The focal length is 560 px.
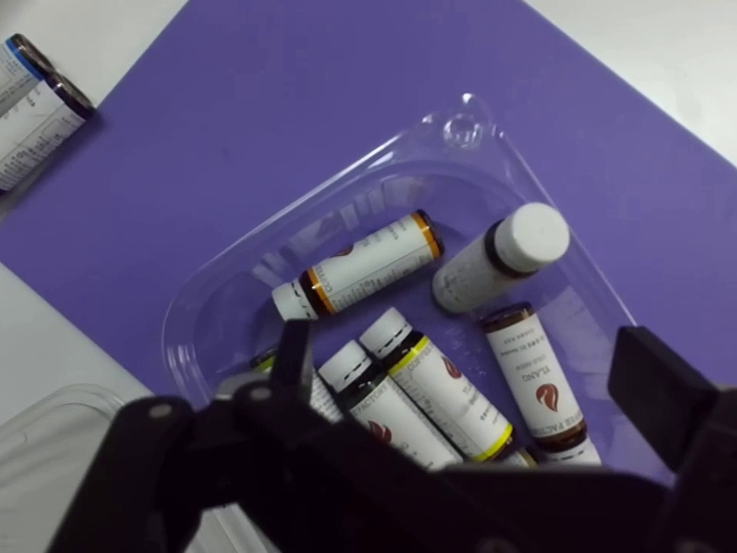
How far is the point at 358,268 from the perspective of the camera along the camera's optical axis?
0.246 meters

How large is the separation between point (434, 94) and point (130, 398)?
0.208 m

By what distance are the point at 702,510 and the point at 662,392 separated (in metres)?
0.064

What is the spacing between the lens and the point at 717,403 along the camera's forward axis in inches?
4.63

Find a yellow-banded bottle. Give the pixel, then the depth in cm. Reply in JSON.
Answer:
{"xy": [452, 403], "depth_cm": 23.8}

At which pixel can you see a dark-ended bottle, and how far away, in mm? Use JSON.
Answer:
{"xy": [23, 138], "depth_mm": 252}

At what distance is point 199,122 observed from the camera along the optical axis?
27.4cm

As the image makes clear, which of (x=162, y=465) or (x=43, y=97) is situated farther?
(x=43, y=97)

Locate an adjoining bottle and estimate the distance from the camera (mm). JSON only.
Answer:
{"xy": [408, 430], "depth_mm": 239}

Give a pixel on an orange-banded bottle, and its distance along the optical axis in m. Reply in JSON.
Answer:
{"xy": [375, 266], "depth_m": 0.246}

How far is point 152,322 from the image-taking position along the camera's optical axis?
27.0cm

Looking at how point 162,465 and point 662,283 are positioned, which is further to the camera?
point 662,283

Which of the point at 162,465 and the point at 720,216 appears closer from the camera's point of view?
the point at 162,465

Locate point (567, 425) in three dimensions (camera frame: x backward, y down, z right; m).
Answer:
(-0.241, 0.064, 0.085)

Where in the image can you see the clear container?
(327, 197)

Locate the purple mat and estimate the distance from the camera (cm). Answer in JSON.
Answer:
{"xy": [264, 100], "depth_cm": 27.4}

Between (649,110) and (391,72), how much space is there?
125mm

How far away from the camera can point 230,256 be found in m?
0.271

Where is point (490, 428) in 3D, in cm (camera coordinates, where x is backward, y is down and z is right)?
(-23.6, 6.4, 5.1)

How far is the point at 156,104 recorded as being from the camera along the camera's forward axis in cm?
27.4

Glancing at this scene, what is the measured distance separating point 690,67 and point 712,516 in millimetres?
262

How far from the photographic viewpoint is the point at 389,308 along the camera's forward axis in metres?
0.266

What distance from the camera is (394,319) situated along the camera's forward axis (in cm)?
24.5
